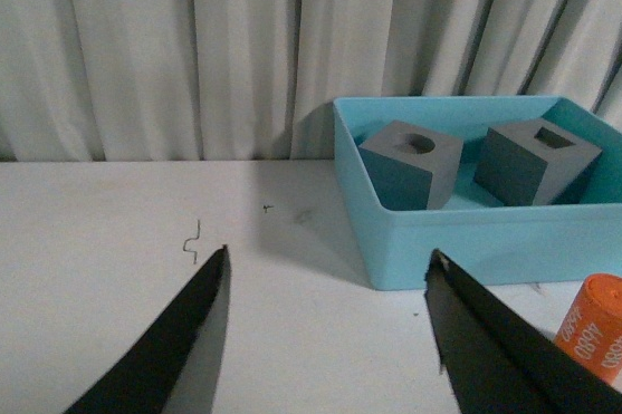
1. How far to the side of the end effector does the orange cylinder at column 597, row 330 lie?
Right by 22.6 cm.
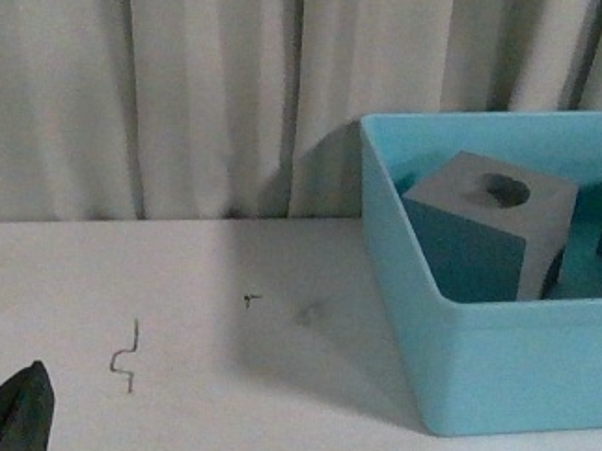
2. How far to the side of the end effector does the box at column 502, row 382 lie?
Right by 11.7 cm.
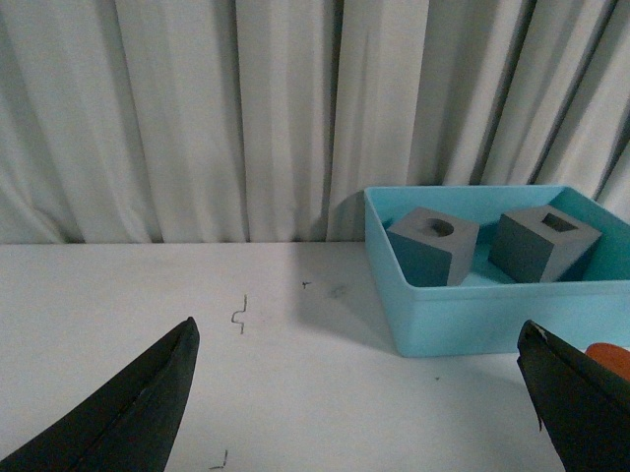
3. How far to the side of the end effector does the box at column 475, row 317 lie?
Right by 15.3 cm.
